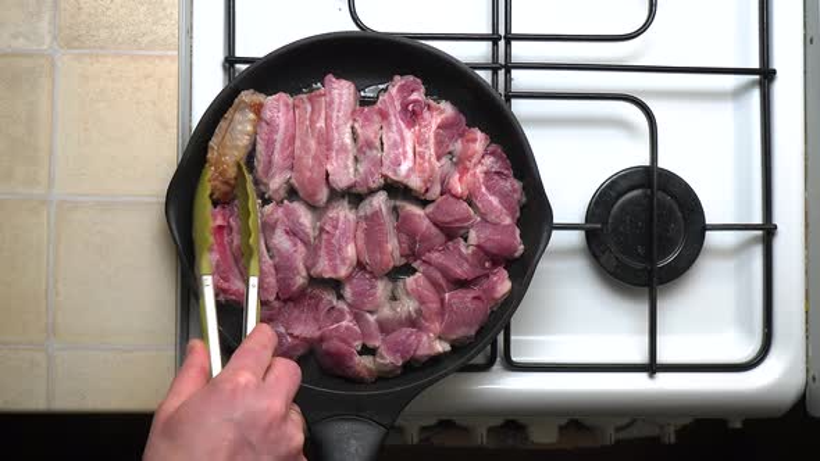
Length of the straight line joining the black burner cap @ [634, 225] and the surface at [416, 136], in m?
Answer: roughly 0.195 metres
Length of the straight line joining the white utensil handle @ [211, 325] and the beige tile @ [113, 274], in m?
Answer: roughly 0.162 metres
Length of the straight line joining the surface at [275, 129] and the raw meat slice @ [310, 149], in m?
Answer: roughly 0.032 metres
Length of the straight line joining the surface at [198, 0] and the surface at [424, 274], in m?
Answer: roughly 0.295 metres
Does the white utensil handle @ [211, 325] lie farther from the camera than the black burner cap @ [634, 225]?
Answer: No.
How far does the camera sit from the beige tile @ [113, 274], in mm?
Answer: The beige tile @ [113, 274] sits about 825 millimetres away.
